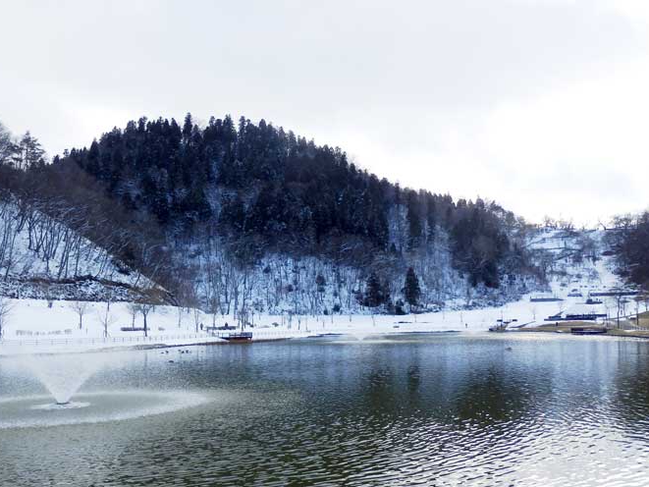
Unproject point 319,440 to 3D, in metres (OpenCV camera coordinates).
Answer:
(-0.23, 9.14, 27.59)

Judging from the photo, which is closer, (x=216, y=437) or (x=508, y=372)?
(x=216, y=437)

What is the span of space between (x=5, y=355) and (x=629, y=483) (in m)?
67.8

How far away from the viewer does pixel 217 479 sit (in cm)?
2159

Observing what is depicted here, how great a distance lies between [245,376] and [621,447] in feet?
109

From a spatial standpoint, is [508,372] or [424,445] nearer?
[424,445]

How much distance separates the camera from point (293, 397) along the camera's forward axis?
133 feet

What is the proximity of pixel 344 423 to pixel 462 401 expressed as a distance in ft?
33.7

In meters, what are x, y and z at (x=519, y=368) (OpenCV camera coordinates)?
(18.08, 11.62, 55.26)

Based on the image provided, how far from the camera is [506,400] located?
38.1 metres

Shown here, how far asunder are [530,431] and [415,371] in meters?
25.7

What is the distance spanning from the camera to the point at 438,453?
24.9 meters

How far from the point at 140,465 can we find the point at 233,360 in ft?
144

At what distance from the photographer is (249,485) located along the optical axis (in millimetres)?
20848

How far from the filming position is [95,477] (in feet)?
72.1

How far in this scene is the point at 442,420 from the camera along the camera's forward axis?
104 feet

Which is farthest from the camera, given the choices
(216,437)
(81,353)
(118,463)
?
(81,353)

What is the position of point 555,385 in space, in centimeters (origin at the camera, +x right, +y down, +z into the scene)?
(1707, 1052, 4418)

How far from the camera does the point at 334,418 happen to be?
32627 millimetres

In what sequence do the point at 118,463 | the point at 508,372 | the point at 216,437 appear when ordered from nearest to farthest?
the point at 118,463
the point at 216,437
the point at 508,372

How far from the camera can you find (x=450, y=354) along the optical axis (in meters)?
71.9

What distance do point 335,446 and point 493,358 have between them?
142ft

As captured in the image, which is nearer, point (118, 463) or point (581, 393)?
point (118, 463)
